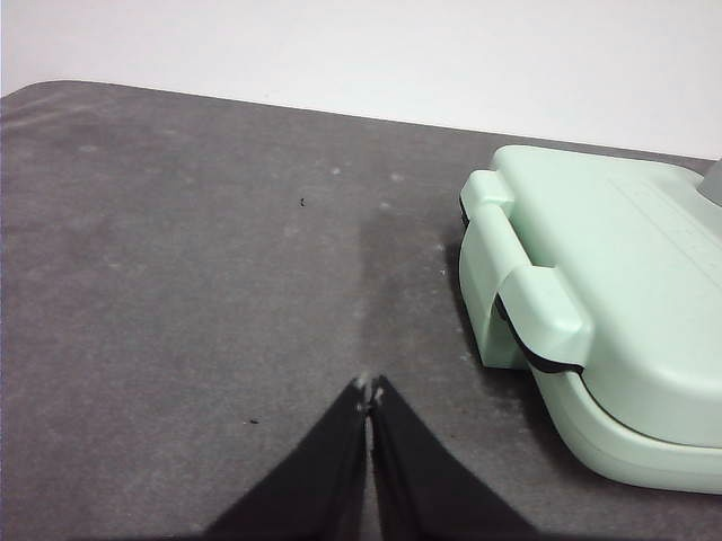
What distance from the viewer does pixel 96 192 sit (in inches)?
16.85

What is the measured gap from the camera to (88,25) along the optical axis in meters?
0.63

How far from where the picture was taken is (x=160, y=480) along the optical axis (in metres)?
0.22

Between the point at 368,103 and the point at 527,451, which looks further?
the point at 368,103

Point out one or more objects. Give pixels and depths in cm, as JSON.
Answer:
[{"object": "griddle", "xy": [609, 306], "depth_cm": 22.5}]

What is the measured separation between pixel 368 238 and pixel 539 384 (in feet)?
0.67

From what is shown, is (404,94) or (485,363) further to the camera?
(404,94)

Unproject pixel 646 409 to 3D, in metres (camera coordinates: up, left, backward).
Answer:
(-0.054, -0.108, -0.200)

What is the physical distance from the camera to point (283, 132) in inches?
23.93

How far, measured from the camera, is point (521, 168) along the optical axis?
0.35 m

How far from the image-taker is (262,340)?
30.4 centimetres

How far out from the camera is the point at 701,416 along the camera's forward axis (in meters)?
0.20

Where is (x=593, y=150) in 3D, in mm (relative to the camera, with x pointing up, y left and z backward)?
(163, -303, -695)

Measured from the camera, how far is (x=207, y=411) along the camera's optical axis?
25.6 cm

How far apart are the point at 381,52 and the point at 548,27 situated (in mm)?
212

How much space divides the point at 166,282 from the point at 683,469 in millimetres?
302

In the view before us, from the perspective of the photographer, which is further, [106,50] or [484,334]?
[106,50]

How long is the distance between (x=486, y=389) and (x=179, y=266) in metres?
0.22
